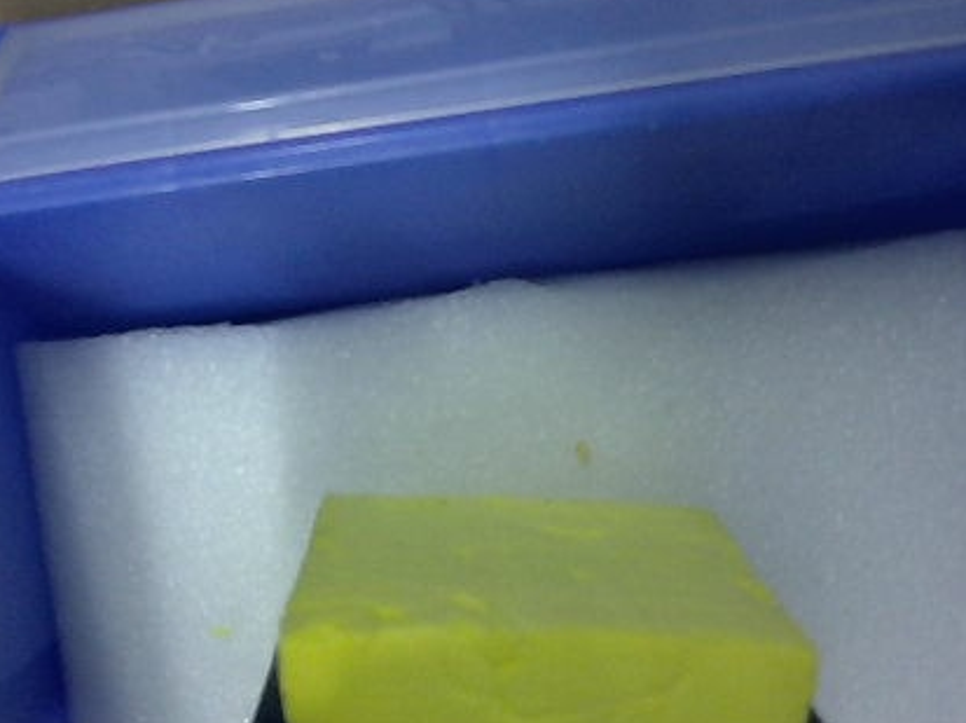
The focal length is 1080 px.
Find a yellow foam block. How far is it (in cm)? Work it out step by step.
Location: (525, 682)
Edges: (281, 679), (815, 679)
Apparent size = 815 − 281 = 534 px
Actual size ≈ 6.5 cm
Depth = focal length × actual size / apparent size = 1080 × 6.5 / 534 = 13.1 cm
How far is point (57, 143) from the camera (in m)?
0.165
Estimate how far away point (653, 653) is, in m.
0.138
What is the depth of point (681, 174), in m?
0.169
